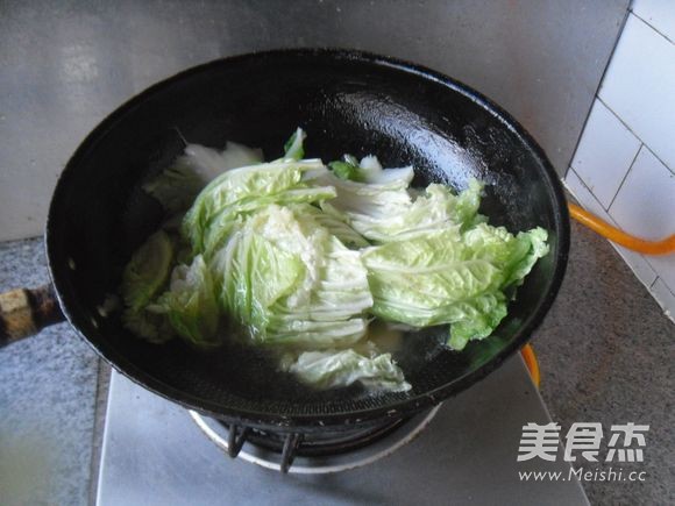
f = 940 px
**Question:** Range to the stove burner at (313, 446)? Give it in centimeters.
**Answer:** ~63.1 centimeters.

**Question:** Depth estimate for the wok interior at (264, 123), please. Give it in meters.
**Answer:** ~0.707 meters.

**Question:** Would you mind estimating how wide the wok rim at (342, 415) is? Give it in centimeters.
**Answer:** ~30.2 centimeters.

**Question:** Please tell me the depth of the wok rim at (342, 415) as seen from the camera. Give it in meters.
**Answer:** ~0.529 meters.

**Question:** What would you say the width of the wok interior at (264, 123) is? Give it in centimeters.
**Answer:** ~35.0 centimeters.

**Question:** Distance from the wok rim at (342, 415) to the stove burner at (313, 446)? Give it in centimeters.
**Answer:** ~11.1 centimeters.

